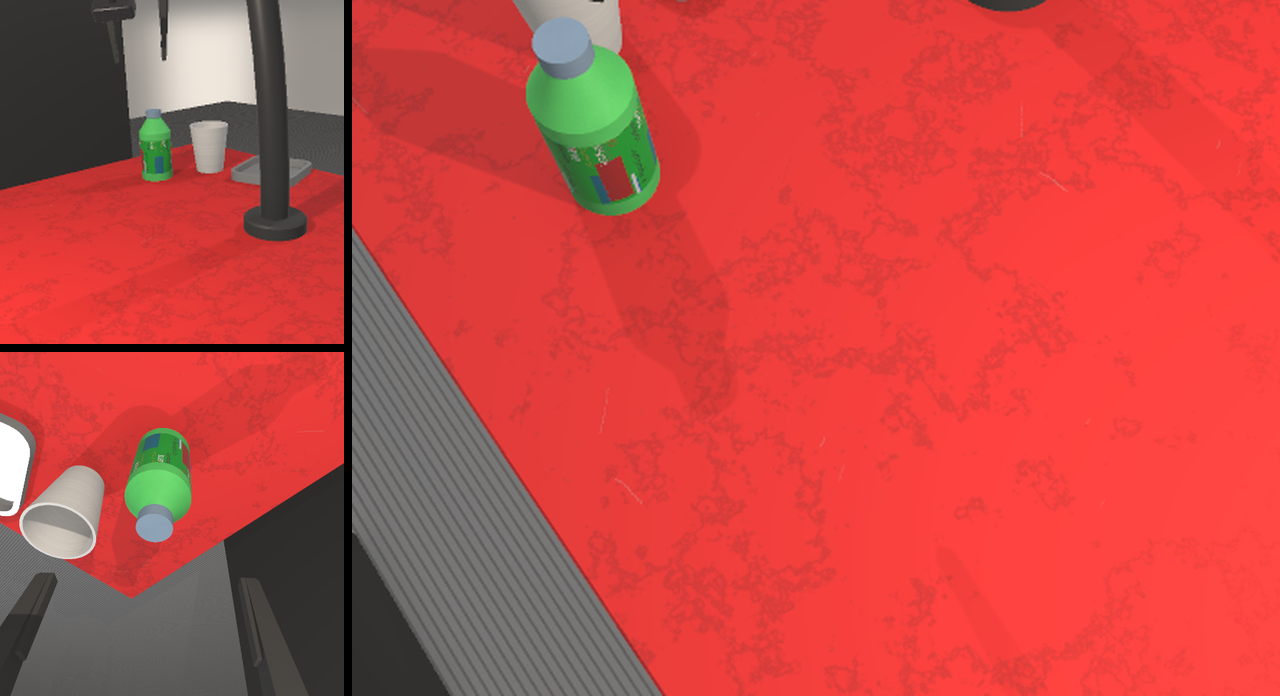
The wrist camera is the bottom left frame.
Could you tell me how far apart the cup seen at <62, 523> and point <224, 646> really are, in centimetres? 228.5
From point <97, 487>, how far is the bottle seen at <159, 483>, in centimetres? 12.1
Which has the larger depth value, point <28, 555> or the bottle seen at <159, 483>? point <28, 555>
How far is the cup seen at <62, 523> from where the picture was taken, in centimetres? 34.0
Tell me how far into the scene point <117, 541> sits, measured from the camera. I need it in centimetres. 42.5
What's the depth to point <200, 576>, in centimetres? 177.0
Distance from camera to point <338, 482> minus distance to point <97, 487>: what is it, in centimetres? 45.5
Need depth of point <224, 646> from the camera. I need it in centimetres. 231.8
